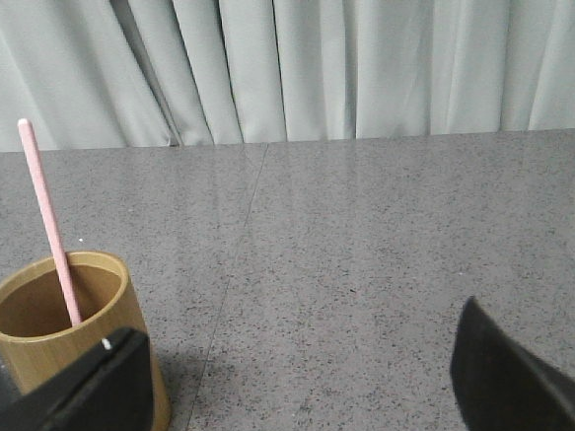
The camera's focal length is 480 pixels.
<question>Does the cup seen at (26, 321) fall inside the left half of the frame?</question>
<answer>yes</answer>
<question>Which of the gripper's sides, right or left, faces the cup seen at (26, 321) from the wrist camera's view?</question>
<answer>left</answer>
